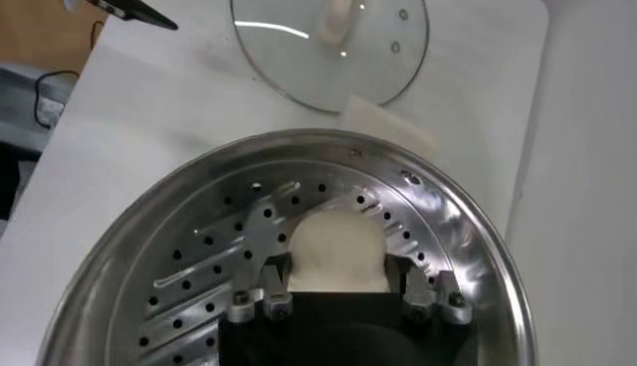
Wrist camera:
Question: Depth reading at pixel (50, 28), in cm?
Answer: 107.0

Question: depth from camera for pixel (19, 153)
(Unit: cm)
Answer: 75.2

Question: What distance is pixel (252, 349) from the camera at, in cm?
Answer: 12.5

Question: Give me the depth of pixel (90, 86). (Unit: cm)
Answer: 38.2

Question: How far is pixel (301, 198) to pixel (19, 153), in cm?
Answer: 84.2

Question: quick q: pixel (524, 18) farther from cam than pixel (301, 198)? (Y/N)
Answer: Y.

